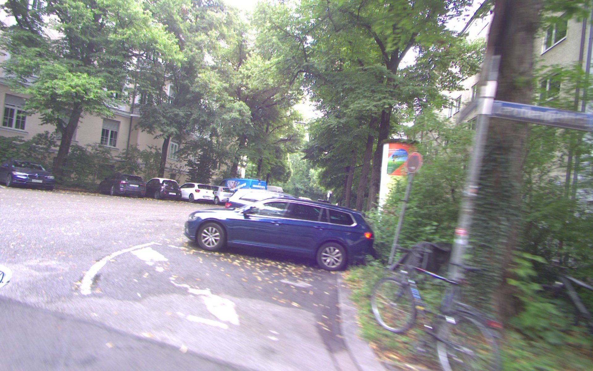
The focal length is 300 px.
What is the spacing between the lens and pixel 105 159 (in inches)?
865

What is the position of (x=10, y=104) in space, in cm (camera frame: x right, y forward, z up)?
(-2086, 2212, 622)

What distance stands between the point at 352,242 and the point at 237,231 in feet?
8.56

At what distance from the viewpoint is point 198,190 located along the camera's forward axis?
21.7 meters

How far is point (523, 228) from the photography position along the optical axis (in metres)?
3.74

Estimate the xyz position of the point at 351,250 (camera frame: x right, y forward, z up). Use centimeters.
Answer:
(120, 682, -121)

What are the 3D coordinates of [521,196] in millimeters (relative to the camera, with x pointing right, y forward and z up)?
(2768, 3765, -36)

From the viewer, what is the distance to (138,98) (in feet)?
91.2

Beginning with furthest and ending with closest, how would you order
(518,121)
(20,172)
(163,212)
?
1. (20,172)
2. (163,212)
3. (518,121)

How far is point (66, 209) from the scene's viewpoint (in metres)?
9.52

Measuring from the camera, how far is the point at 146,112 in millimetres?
23696

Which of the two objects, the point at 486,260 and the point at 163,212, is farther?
the point at 163,212

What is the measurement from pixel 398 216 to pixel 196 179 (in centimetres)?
2264

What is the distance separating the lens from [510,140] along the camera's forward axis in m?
3.73

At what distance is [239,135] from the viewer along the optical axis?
117 feet

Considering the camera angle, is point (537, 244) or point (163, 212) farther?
point (163, 212)

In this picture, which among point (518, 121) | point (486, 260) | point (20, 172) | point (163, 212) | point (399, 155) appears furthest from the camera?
point (20, 172)

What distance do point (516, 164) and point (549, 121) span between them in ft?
2.39

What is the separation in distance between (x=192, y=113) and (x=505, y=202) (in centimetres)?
2148

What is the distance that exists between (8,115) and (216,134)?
14.9m

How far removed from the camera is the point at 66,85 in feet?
46.1

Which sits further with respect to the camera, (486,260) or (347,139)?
(347,139)

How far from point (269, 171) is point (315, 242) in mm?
38502
